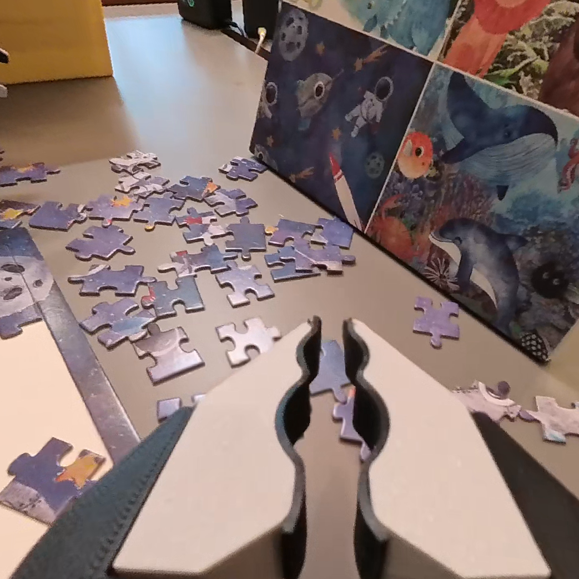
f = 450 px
From the upright picture box @ x=523, y=90, how far is pixel x=330, y=136? Use meters. About 0.14 metres.
Taking depth into account, what's the distance between the yellow bin @ x=33, y=3 and pixel x=530, y=485? Use meters. About 0.57 metres.
Which has the larger distance to the camera, the yellow bin @ x=33, y=3 or the upright picture box @ x=523, y=90? The yellow bin.
Need depth of pixel x=330, y=136 from the camera. Use meters. About 0.35 metres.
